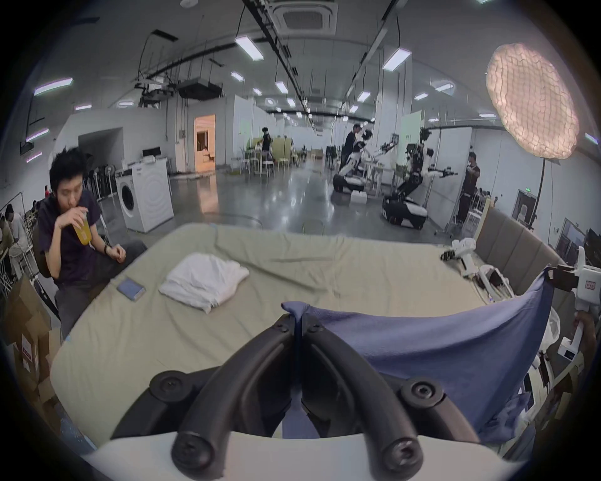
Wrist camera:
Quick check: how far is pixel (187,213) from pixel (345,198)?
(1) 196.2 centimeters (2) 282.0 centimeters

2

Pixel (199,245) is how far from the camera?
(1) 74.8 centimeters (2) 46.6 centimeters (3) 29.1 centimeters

1

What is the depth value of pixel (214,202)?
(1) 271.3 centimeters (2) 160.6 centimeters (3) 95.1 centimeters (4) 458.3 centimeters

1

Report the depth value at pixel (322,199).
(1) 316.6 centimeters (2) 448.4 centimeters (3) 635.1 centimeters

1

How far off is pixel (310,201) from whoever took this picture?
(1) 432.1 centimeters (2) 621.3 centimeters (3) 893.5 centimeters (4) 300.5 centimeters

4

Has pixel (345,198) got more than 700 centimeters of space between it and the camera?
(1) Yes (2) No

2

